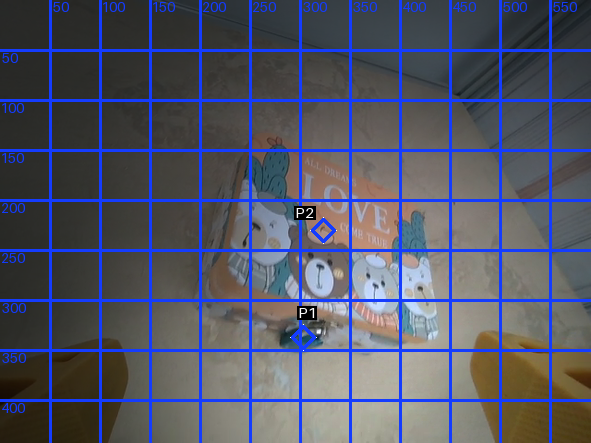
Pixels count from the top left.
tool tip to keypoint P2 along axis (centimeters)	16
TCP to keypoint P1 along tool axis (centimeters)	13
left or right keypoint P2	right
